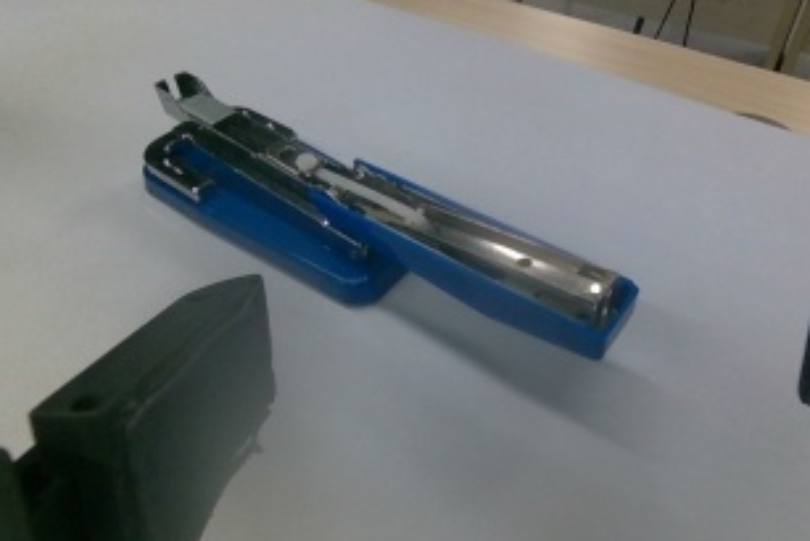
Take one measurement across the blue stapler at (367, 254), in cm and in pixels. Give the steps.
Real span ~ 4.7 cm
Edge pixels: (345, 302), (402, 180)
Span in the image = sqrt((402 - 345)**2 + (302 - 180)**2) = 135 px
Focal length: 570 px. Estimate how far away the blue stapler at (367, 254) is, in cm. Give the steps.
Depth = focal length * real span / span in the image = 570 * 4.7 / 135 = 19.8 cm
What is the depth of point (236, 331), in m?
0.078
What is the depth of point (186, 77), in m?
0.238
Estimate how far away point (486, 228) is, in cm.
17.9
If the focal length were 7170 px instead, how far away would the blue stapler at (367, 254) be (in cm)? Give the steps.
Depth = focal length * real span / span in the image = 7170 * 4.7 / 135 = 249.6 cm
